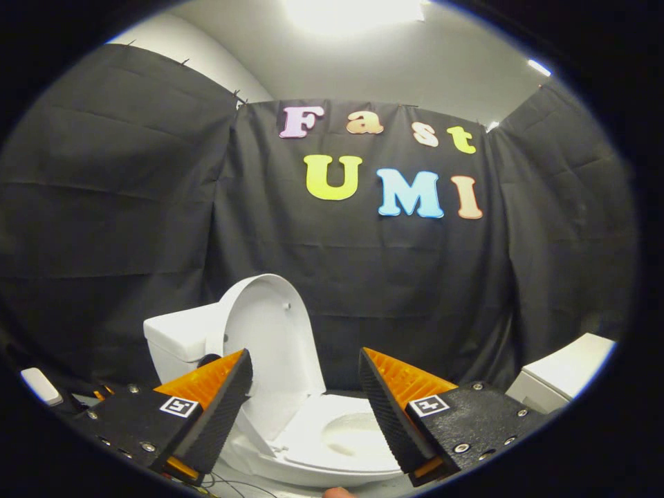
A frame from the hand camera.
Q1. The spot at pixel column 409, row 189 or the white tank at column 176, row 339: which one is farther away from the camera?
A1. The spot at pixel column 409, row 189.

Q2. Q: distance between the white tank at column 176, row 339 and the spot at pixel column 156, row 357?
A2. 8.3 centimetres.

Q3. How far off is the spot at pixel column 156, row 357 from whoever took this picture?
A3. 23.3 centimetres.

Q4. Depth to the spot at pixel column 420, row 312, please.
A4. 111.4 centimetres.

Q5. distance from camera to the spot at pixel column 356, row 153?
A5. 127.5 centimetres.

